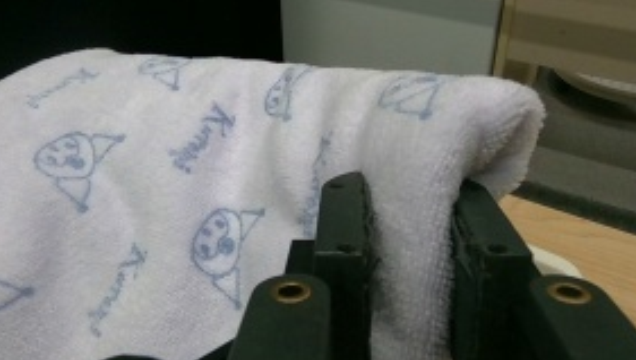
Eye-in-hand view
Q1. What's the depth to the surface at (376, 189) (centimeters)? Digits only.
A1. 10.0

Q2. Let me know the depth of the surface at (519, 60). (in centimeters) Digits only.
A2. 128.9

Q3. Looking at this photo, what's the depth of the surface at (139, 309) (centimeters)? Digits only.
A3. 11.5

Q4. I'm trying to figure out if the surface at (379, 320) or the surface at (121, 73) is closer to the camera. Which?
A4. surface at (379, 320)

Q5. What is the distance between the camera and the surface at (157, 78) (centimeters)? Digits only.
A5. 17.8

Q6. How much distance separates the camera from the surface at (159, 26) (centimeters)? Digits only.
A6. 116.8

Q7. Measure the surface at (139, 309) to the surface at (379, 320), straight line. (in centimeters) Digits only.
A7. 5.7

